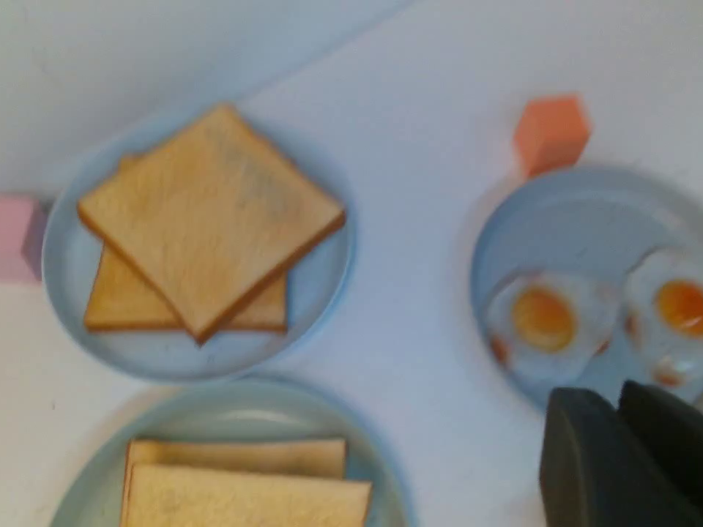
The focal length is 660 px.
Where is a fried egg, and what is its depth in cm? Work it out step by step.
Location: (549, 313)
Endpoints: (484, 318), (610, 336)
Size in pixels = sqrt((610 - 484)**2 + (336 - 318)**2) = 127 px
Physical size ~ 7.7 cm
Distance = focal length * physical size / size in pixels = 660 * 7.7 / 127 = 40.0 cm
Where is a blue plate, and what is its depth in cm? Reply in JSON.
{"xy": [250, 408], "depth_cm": 37.3}
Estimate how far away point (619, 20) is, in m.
0.54
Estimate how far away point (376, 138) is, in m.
0.48
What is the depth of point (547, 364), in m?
0.39
